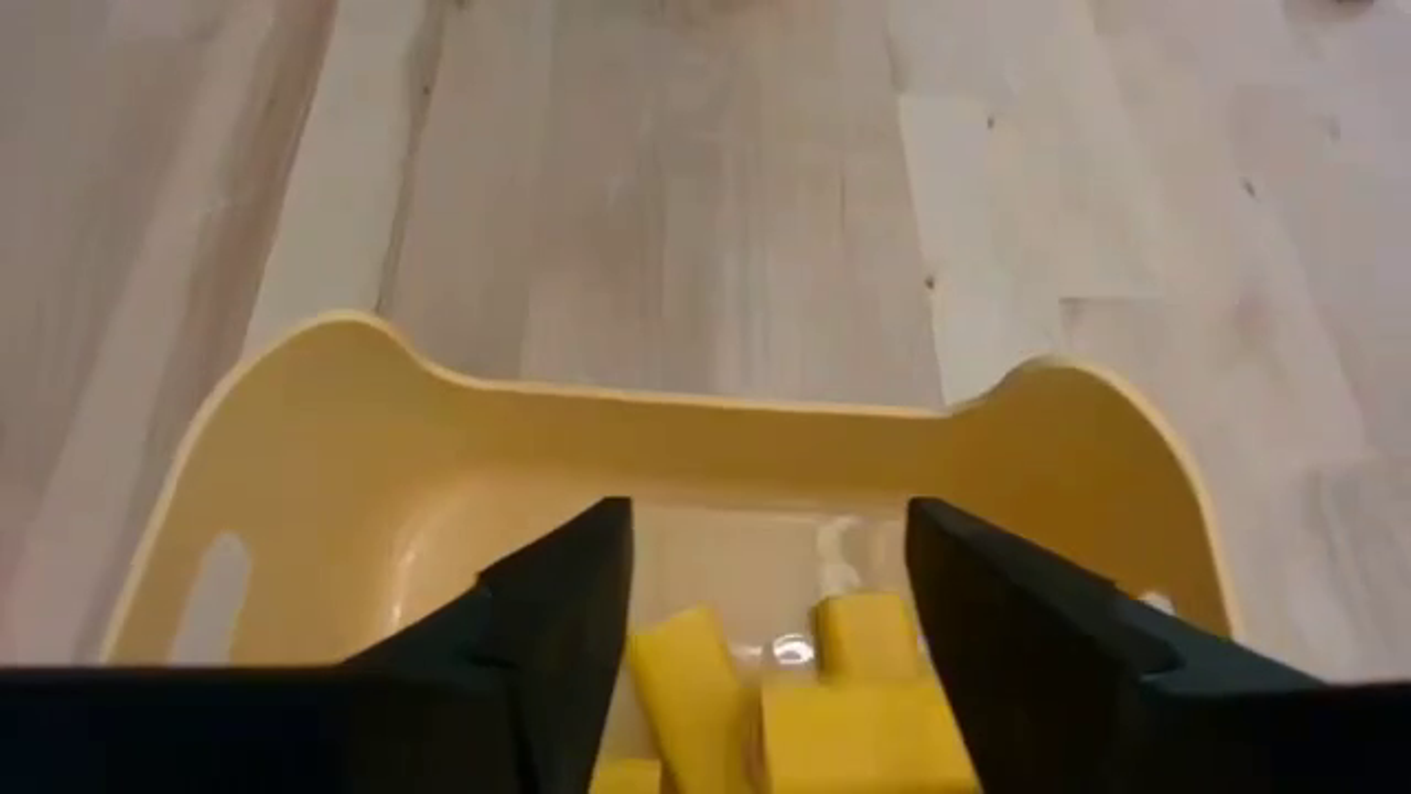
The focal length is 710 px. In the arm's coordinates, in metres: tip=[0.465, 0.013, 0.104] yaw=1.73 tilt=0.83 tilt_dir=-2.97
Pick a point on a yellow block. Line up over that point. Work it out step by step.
Yellow block: pixel (693, 693)
Where the gripper would land: (753, 628)
Error right in the picture ≈ -0.016 m
Error up in the picture ≈ -0.018 m
Picture right, in the arm's axes = (cos(yaw), sin(yaw)) = (cos(1.73), sin(1.73)) = (-0.159, 0.987)
Picture up, in the arm's axes = (-sin(yaw), cos(yaw)) = (-0.987, -0.159)
Move = error right × picture right + error up × picture up = -0.016 × (-0.159, 0.987) + (-0.018) × (-0.987, -0.159) = (0.020, -0.013) m
Target = tip + move = (0.465, 0.013) + (0.020, -0.013) = (0.485, 0.000) m
Distance to move = √(0.020² + (-0.013)²) = 0.024 m
Lined up before the move (within 0.02 m)? 0.024 ≥ 0.02, so no
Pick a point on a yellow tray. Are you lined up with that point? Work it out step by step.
Yellow tray: pixel (375, 470)
Where the gripper would land: (753, 628)
Error right in the picture ≈ -0.098 m
Error up in the picture ≈ 0.034 m
Picture right, in the arm's axes = (cos(yaw), sin(yaw)) = (cos(1.73), sin(1.73)) = (-0.159, 0.987)
Picture up, in the arm's axes = (-sin(yaw), cos(yaw)) = (-0.987, -0.159)
Move = error right × picture right + error up × picture up = -0.098 × (-0.159, 0.987) + 0.034 × (-0.987, -0.159) = (-0.018, -0.102) m
Target = tip + move = (0.465, 0.013) + (-0.018, -0.102) = (0.447, -0.089) m
Distance to move = √((-0.018)² + (-0.102)²) = 0.104 m
Lined up (within 0.02 m)? 0.104 ≥ 0.02, so no
